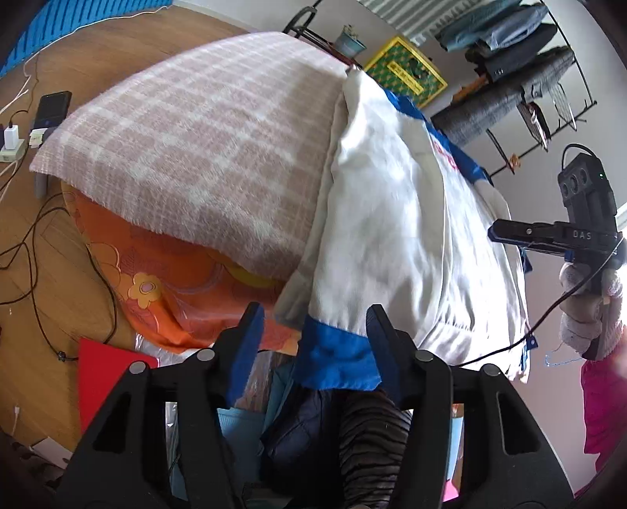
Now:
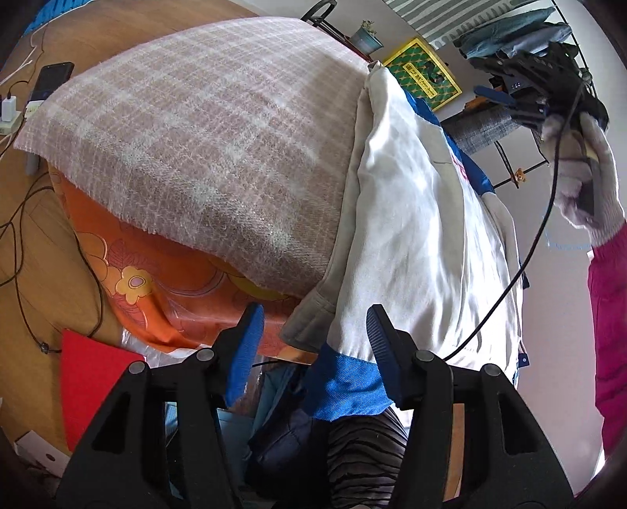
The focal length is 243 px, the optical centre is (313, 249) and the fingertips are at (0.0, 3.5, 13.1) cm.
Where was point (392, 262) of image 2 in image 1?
[363, 241]
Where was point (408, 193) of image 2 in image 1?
[378, 181]
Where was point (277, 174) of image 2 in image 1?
[259, 177]
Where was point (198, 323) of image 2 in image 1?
[205, 322]
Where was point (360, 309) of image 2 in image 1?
[335, 283]
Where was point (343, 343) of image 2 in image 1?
[321, 312]
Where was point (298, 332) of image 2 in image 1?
[287, 311]
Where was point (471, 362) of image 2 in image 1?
[464, 341]
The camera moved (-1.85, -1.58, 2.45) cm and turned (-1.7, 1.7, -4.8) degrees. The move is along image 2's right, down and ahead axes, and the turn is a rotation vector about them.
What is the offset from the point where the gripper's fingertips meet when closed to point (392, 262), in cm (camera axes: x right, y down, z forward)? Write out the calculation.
In image 1: (363, 241)
Lens distortion: too large to triangulate
Depth ~ 16.4 cm
Right of the camera ~ 5.5 cm
Down from the camera ~ 0.9 cm
Offset = (right, down, depth) - fingertips = (5.5, 0.9, 16.4) - (0.0, 3.5, 13.1) = (5.5, -2.6, 3.3) cm
Between the fingers? no
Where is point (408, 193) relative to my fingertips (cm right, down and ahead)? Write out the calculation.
In image 1: (378, 181)
Lens distortion: small
Corrected for the turn = (378, 181) rotated by (1.7, -1.7, 4.8) degrees = (377, 179)
Disparity in x = 377 - 408 = -31 px
Pixels from centre = 377 - 313 = 64 px
Depth = (focal length * move right - pixels from centre * move ahead) / disparity = (243 * (-1.85) - 64 * 2.45) / (-31) = (-449.55 - 156.8) / (-31) = -606.35 / (-31) = 19.6 cm
Right of the camera ~ 8.2 cm
Down from the camera ~ -4.9 cm
Offset = (right, down, depth) - fingertips = (8.2, -4.9, 19.6) - (0.0, 3.5, 13.1) = (8.2, -8.4, 6.5) cm
Between the fingers? no
